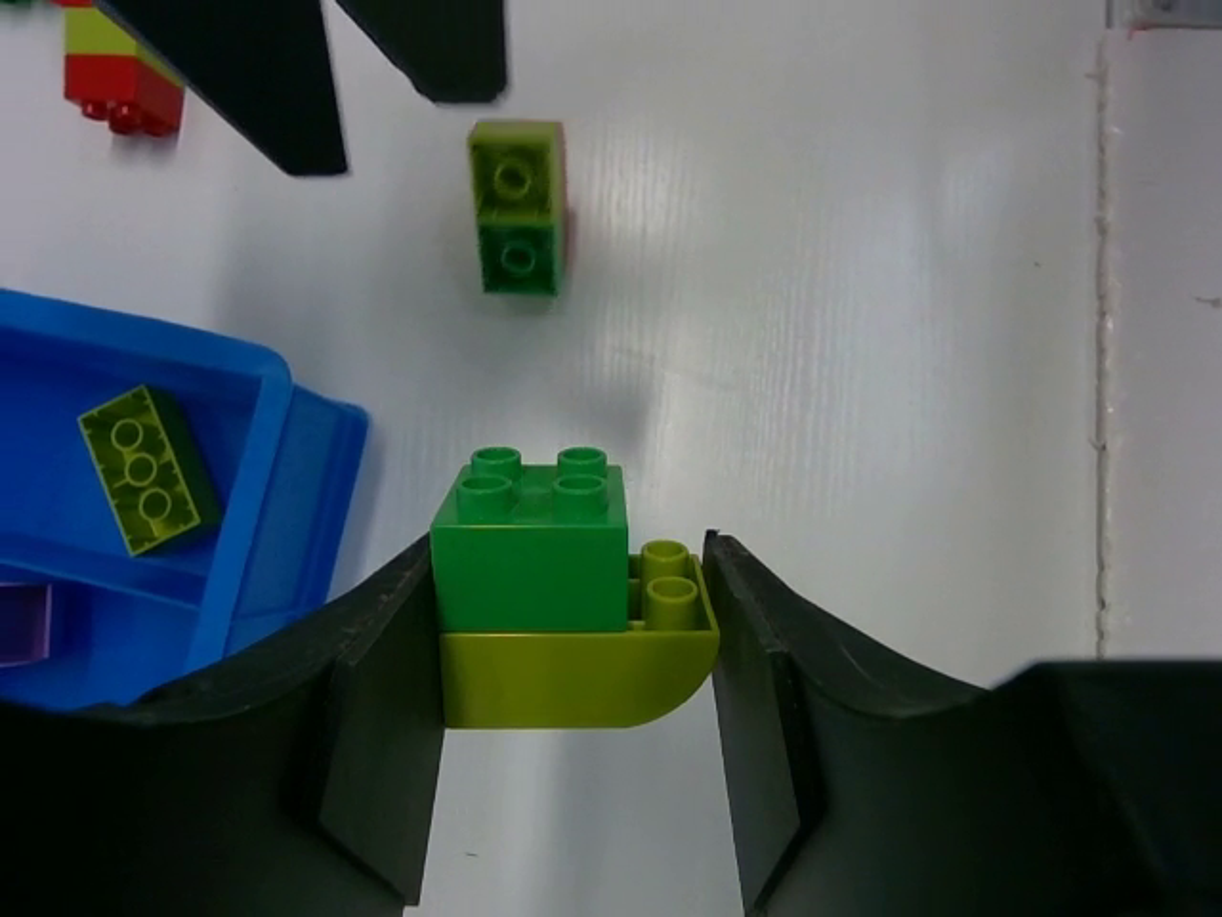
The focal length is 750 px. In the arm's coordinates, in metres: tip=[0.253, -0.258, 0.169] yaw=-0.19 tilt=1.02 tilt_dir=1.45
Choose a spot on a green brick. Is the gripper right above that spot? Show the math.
Green brick: at (531, 551)
Going straight down, the gripper lands at: (584, 552)
Error right in the picture ≈ -0.003 m
Error up in the picture ≈ 0.000 m
Picture right, in the arm's axes = (cos(yaw), sin(yaw)) = (cos(-0.19), sin(-0.19)) = (0.982, -0.189)
Picture up, in the arm's axes = (-sin(yaw), cos(yaw)) = (0.189, 0.982)
Move = error right × picture right + error up × picture up = -0.003 × (0.982, -0.189) + 0.000 × (0.189, 0.982) = (-0.003, 0.001) m
Target = tip + move = (0.253, -0.258) + (-0.003, 0.001) = (0.250, -0.257) m
Distance to move = √((-0.003)² + 0.001²) = 0.003 m
Lined up (within 0.02 m)? 0.003 < 0.02, so yes
